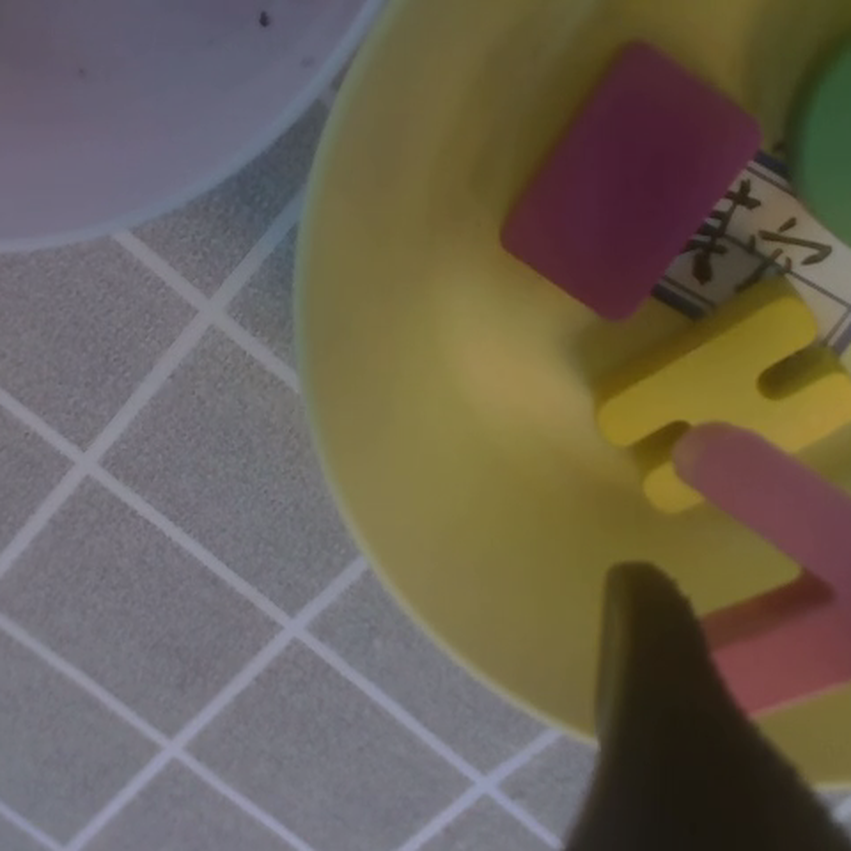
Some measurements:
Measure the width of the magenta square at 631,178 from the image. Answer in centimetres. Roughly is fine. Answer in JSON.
{"value_cm": 2}
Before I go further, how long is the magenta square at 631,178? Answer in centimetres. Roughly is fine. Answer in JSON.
{"value_cm": 3}
